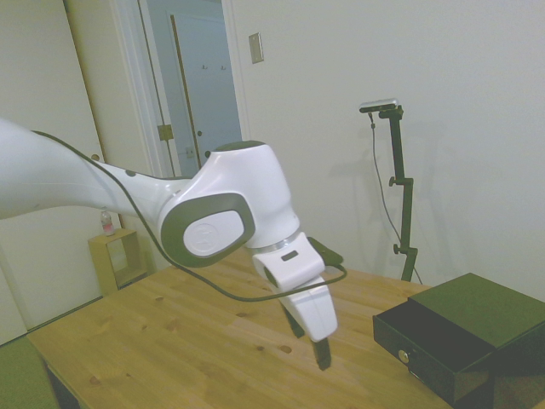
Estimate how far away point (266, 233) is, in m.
0.43
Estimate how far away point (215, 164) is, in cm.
40.4
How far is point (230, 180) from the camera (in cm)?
39.7
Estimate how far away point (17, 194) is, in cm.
32.6
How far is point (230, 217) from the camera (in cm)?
38.5
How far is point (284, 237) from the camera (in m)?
0.43
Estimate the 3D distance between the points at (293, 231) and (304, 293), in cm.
8.1
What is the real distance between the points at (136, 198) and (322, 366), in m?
0.36
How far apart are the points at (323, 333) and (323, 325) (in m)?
0.01
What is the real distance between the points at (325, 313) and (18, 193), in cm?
35.4
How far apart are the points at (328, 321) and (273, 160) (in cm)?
20.9
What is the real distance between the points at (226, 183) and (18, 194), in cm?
20.7
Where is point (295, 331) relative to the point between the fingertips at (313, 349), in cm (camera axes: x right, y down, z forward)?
-2.7, -1.9, 2.9
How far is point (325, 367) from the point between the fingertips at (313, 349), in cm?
4.8
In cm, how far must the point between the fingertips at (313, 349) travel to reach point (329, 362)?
4.9
